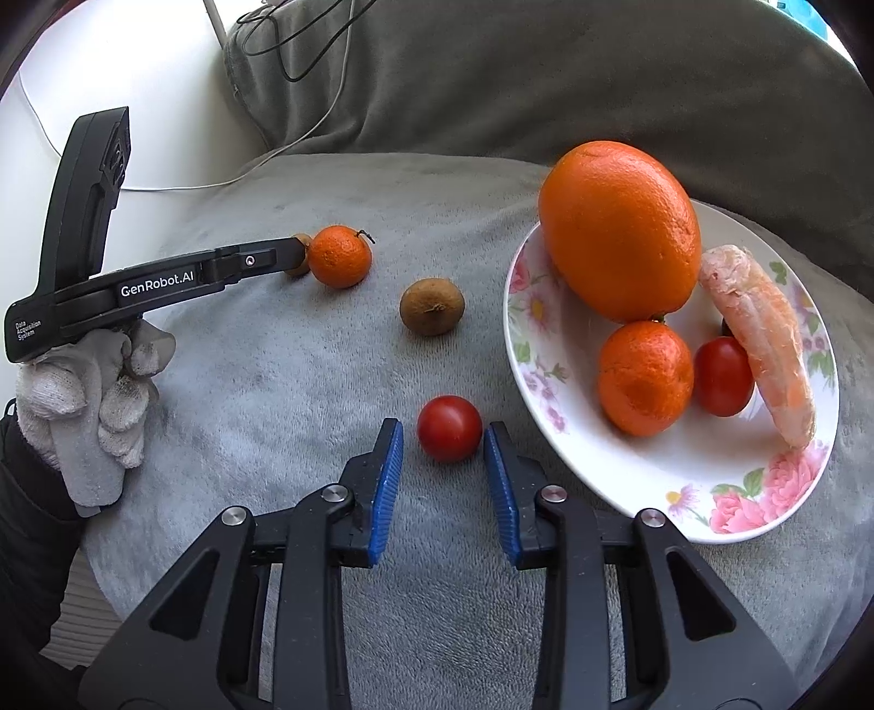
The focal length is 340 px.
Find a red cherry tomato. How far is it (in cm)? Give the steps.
Pixel: (450, 425)
Opposite edges: (450, 395), (450, 462)
Size in pixels = 462 - 395 = 67 px
True size ~ 2.4 cm
Depth = focal length * true size / size in pixels = 340 * 2.4 / 67 = 12.2 cm
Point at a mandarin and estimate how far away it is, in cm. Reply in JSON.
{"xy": [617, 220], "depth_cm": 9.4}
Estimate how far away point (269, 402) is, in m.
0.155
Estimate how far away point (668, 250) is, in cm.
8.8
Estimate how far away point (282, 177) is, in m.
0.291
